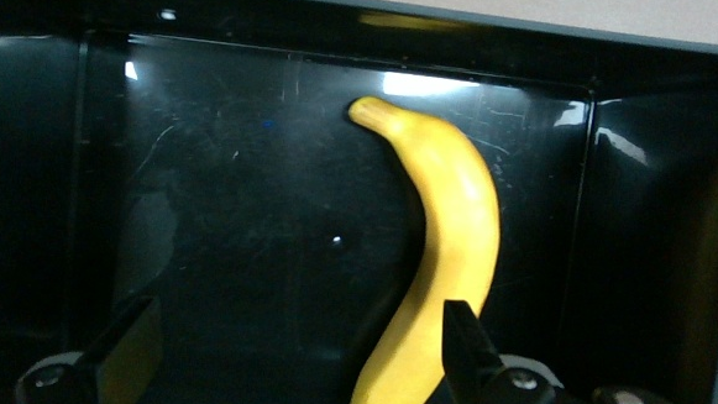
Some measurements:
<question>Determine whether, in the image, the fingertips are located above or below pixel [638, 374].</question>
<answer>The fingertips appear above pixel [638, 374] in the image.</answer>
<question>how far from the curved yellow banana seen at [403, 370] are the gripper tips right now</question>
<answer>Measured from the fingertips, the curved yellow banana seen at [403, 370] is 11.4 centimeters away.</answer>
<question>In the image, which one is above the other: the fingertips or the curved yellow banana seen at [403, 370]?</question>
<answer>The fingertips appear above the curved yellow banana seen at [403, 370] in the image.</answer>
